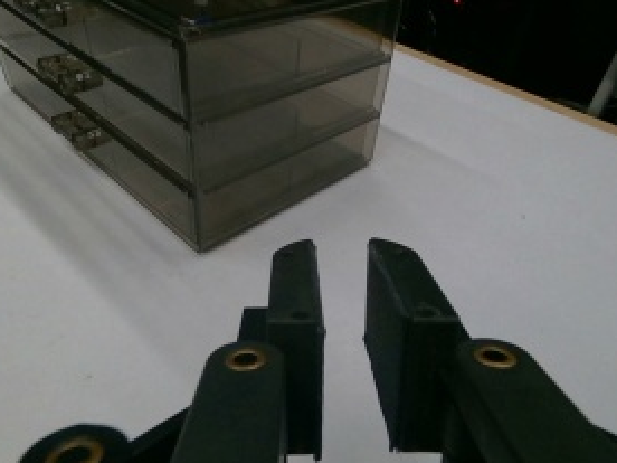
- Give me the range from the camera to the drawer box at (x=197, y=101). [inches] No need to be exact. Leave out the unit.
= 7
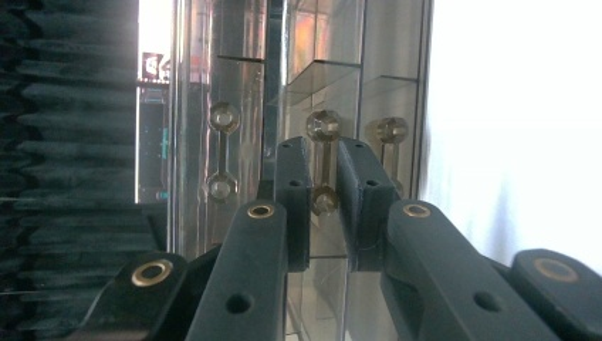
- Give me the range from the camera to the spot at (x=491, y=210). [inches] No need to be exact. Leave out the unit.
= 4
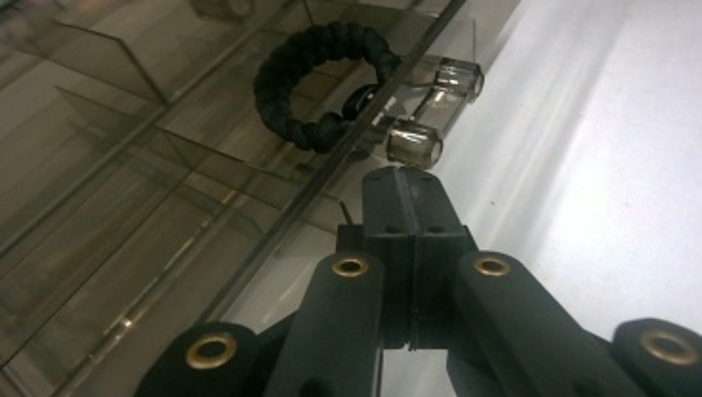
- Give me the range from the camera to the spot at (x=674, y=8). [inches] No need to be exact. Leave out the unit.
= 7
